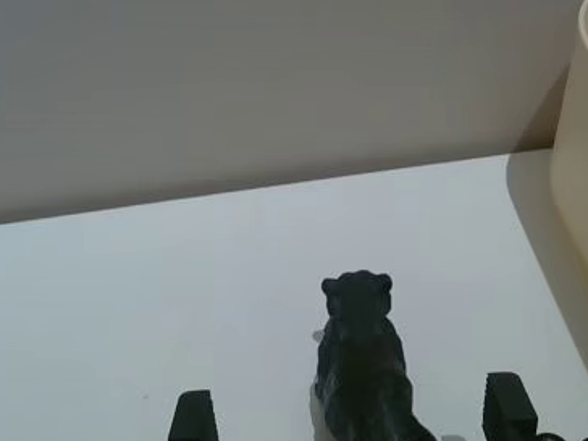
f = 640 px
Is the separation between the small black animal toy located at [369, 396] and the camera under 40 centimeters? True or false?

true

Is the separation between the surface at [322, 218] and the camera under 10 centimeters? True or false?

false

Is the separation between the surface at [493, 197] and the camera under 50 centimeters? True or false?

true

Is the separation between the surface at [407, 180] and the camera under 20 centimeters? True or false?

false

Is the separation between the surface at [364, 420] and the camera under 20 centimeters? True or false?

true

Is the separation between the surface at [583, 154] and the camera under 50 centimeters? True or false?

true

